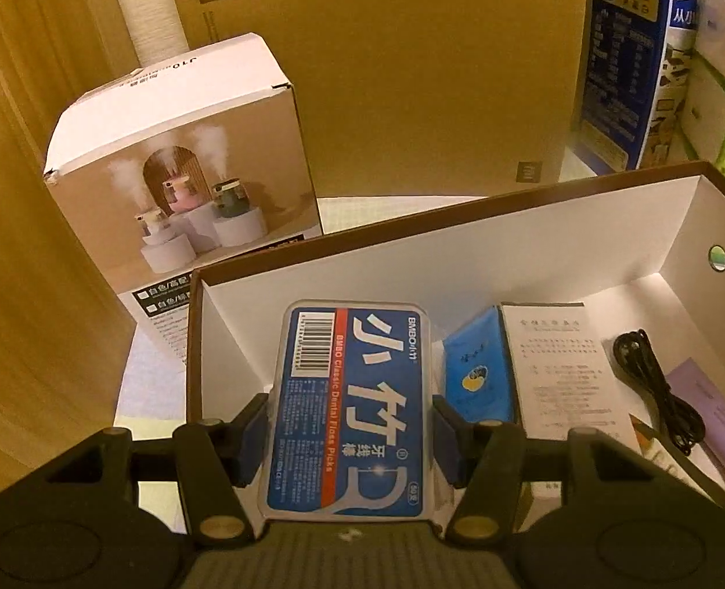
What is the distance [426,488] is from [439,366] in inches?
6.48

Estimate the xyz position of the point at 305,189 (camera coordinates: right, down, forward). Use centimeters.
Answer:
(-3.1, -5.6, 22.6)

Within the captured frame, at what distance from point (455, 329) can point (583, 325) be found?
85 millimetres

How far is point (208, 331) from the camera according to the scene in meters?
0.195

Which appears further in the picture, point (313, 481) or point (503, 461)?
point (313, 481)

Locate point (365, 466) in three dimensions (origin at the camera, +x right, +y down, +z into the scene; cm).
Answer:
(0.1, 5.1, 12.1)

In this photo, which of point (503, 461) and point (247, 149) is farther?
point (247, 149)

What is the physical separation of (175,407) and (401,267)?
187mm

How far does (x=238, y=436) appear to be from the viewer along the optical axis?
10.4 centimetres

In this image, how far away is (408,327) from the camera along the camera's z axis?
15.0cm

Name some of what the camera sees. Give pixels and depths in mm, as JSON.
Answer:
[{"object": "small white humidifier box", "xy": [177, 173], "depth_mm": 189}, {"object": "blue floss case", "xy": [348, 411], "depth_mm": 131}]

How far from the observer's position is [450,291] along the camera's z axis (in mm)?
252

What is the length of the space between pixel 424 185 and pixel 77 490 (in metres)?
0.369

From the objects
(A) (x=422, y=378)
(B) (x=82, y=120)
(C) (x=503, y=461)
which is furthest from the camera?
(B) (x=82, y=120)

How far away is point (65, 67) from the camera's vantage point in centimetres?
23.4

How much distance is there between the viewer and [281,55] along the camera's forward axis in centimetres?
29.1

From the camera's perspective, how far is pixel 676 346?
10.35 inches

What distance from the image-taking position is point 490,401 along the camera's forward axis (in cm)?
21.9
